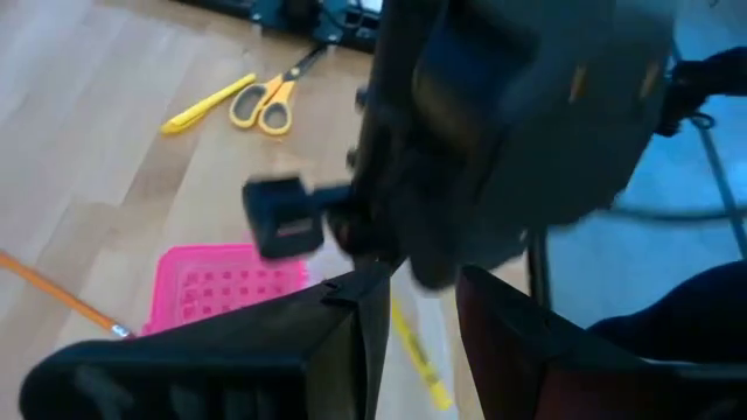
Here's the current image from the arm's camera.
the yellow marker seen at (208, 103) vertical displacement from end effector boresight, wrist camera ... 1.0 inches up.
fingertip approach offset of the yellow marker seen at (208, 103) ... 14.9 inches.
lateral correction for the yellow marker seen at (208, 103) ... Left.
